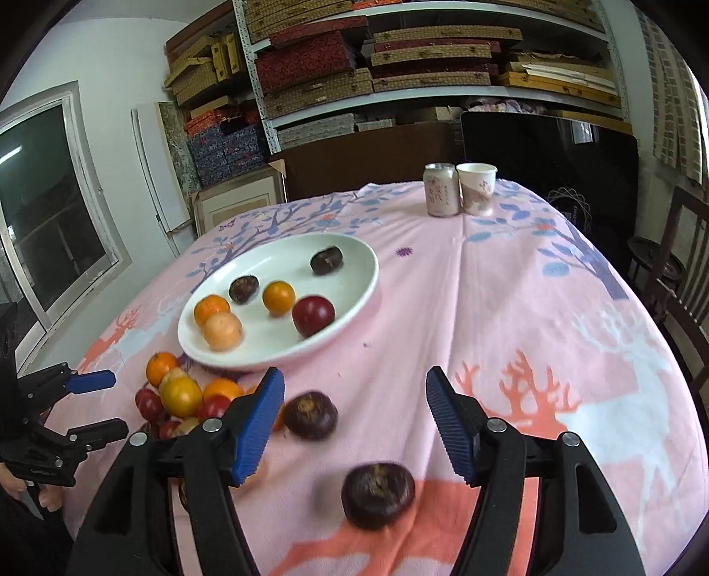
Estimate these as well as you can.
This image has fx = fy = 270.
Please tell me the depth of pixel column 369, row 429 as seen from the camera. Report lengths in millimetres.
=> 180
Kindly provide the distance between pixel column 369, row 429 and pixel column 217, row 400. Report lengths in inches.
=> 4.5
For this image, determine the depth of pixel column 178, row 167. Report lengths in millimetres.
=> 1263
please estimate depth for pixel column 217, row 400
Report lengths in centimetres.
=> 17.4
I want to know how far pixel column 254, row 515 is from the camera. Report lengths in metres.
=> 0.134
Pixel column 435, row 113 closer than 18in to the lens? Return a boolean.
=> false
